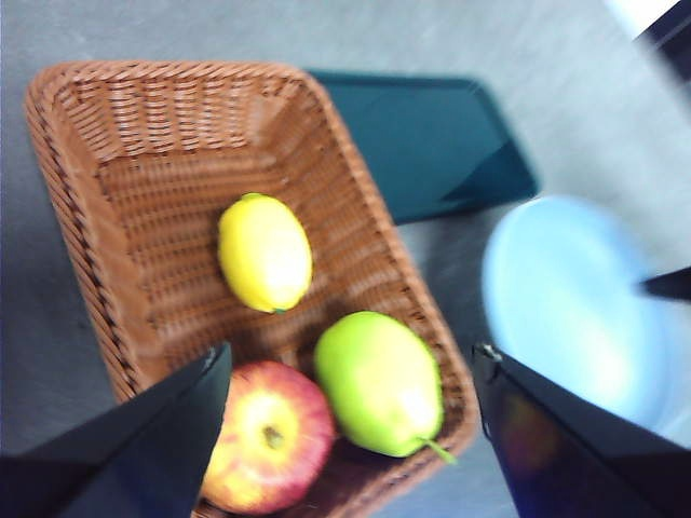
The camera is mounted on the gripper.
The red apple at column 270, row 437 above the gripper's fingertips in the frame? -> No.
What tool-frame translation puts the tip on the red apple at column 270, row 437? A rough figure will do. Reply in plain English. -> Should be 2 in left, 4 in down and 3 in forward.
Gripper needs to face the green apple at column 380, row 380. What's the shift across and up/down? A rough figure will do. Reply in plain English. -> That's 1 in right and 3 in down.
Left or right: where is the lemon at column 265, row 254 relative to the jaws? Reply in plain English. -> Looks like left.
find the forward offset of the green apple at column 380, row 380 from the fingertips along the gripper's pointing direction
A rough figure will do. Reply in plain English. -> Close to 5 in.
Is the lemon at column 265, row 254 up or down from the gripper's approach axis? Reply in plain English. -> In the gripper's own frame, pointing straight at the lemon at column 265, row 254 requires the gripper to move down.
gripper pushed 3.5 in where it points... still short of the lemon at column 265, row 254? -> Yes.
